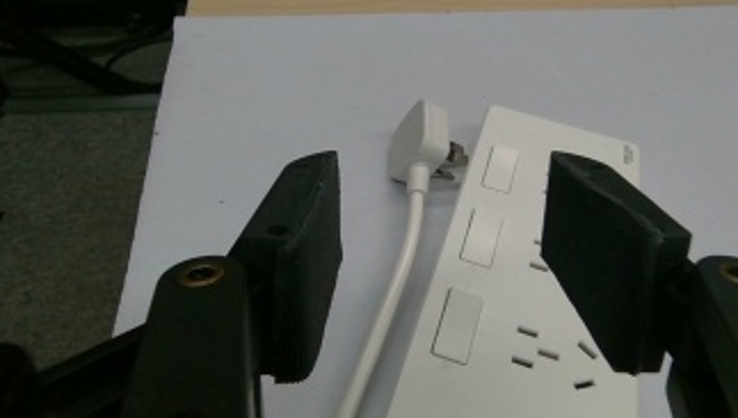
Looking at the plug located at x=421, y=140 and the strip located at x=499, y=368, what sits nearer the lens is the strip.
Looking at the spot at pixel x=677, y=19 and the spot at pixel x=170, y=218, what sits nearer the lens is the spot at pixel x=170, y=218.
Looking at the spot at pixel x=231, y=51 and the spot at pixel x=727, y=371, what sits nearer the lens is the spot at pixel x=727, y=371.
Looking at the spot at pixel x=373, y=352 and the spot at pixel x=14, y=156, what sits nearer the lens is the spot at pixel x=373, y=352.
The camera is separated from the spot at pixel x=698, y=14 by 15.6 inches.
The actual distance between the plug located at x=421, y=140 and the strip located at x=499, y=368 is close to 4.5 inches.
